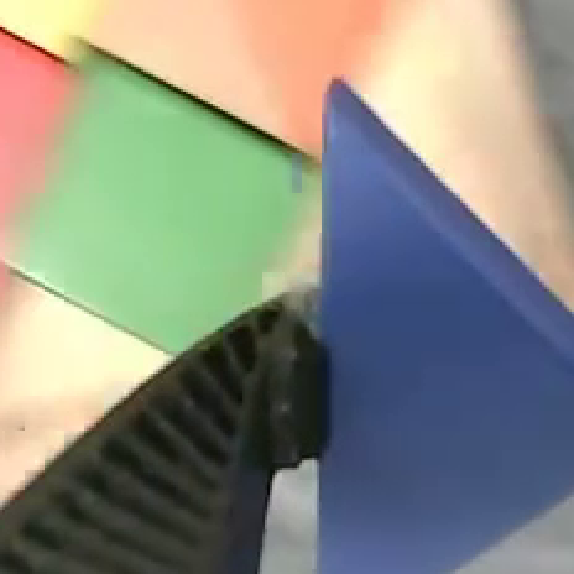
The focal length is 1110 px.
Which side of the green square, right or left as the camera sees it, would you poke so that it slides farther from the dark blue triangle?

right

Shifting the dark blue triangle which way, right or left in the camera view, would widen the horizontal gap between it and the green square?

right

